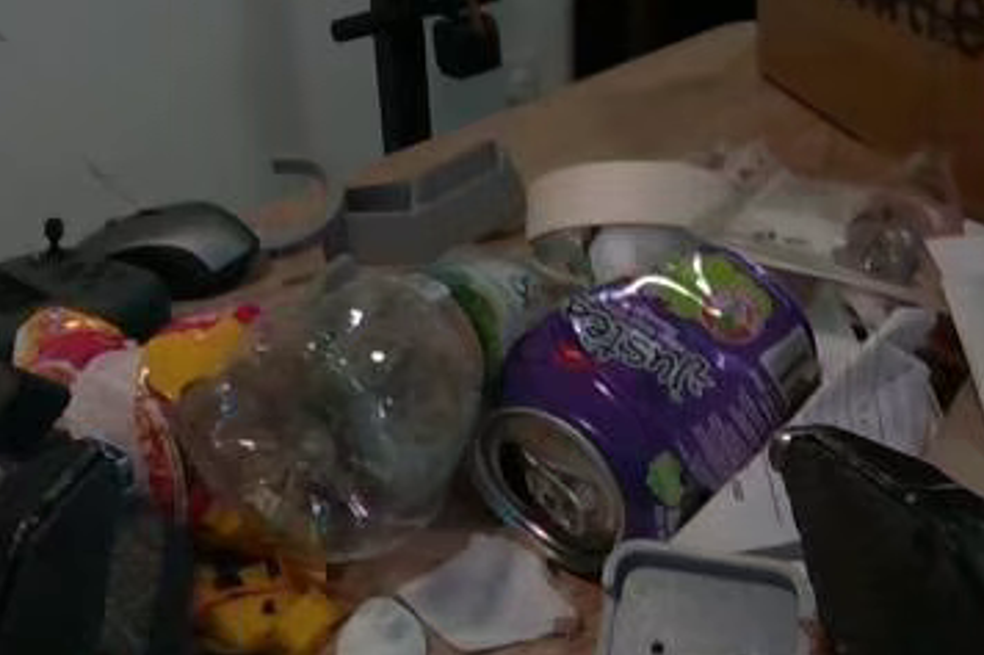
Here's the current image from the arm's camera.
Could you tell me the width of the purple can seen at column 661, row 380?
6.2 centimeters
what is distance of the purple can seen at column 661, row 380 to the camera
30.3 centimeters
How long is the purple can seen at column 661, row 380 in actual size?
10.5 centimeters
